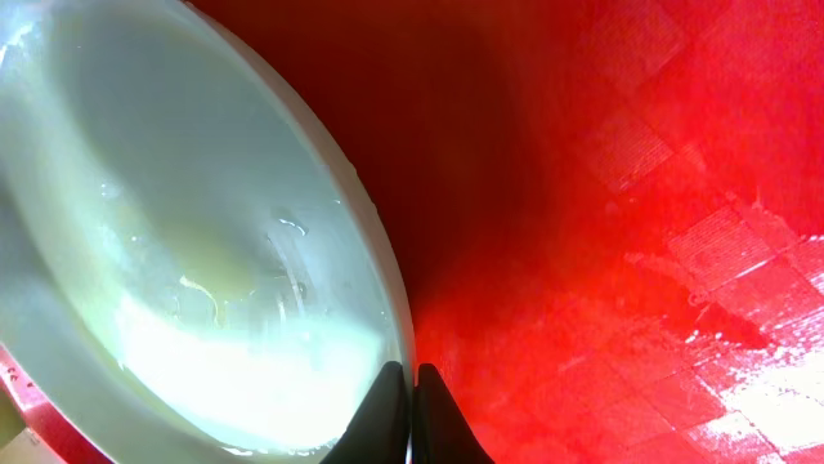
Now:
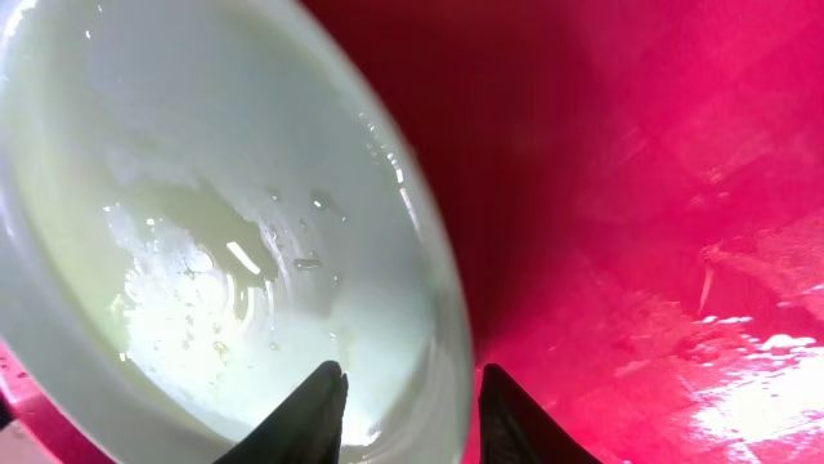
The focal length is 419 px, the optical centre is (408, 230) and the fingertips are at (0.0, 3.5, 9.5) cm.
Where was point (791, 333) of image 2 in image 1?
[704, 327]
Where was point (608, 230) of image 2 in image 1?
[536, 237]
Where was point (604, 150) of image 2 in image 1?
[525, 163]
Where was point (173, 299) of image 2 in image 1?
[159, 308]
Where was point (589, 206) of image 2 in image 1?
[517, 215]
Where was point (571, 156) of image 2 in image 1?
[497, 170]
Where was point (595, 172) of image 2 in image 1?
[520, 183]
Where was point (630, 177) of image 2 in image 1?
[549, 188]
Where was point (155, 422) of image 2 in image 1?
[152, 426]
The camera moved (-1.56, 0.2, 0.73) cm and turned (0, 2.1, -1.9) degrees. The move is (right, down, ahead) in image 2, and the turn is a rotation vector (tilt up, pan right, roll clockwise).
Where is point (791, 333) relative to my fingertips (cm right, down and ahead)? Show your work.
Same point in image 1: (704, 327)
Lens distortion: small
With the camera's turn undone = (704, 327) rotated by (0, -2.1, 1.9) degrees = (678, 334)
Disparity in x = 678 − 791 = -113 px
Pixels from centre = 678 − 408 = 270 px
Depth = (focal length × move right − pixels from centre × move ahead) ÷ disparity = (419 × (-1.56) − 270 × 0.73) ÷ (-113) = (-653.64 − 197.1) ÷ (-113) = -850.74 ÷ (-113) = 7.5 cm
Right of the camera = (x − centre x) × depth ÷ focal length = (791 − 408) × 7.5 ÷ 419 = 6.9 cm
Down from the camera = (y − centre y) × depth ÷ focal length = (333 − 230) × 7.5 ÷ 419 = 1.8 cm
From the fingertips = (right, down, depth) − fingertips = (6.9, 1.8, 7.5) − (0.0, 3.5, 9.5) = (6.9, -1.7, -2.0) cm
Would the fingertips close on that exact spot? no
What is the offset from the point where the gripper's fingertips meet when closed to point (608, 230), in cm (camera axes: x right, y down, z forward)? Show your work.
Same point in image 1: (536, 237)
Lens distortion: small
With the camera's turn undone = (536, 237) rotated by (0, -2.1, 1.9) degrees = (519, 241)
Disparity in x = 519 − 608 = -89 px
Pixels from centre = 519 − 408 = 111 px
Depth = (focal length × move right − pixels from centre × move ahead) ÷ disparity = (419 × (-1.56) − 111 × 0.73) ÷ (-89) = (-653.64 − 81.03) ÷ (-89) = -734.67 ÷ (-89) = 8.3 cm
Right of the camera = (x − centre x) × depth ÷ focal length = (608 − 408) × 8.3 ÷ 419 = 4.0 cm
Down from the camera = (y − centre y) × depth ÷ focal length = (230 − 230) × 8.3 ÷ 419 = 0.0 cm
From the fingertips = (right, down, depth) − fingertips = (4.0, 0.0, 8.3) − (0.0, 3.5, 9.5) = (4.0, -3.5, -1.2) cm
Would the fingertips close on that exact spot? no
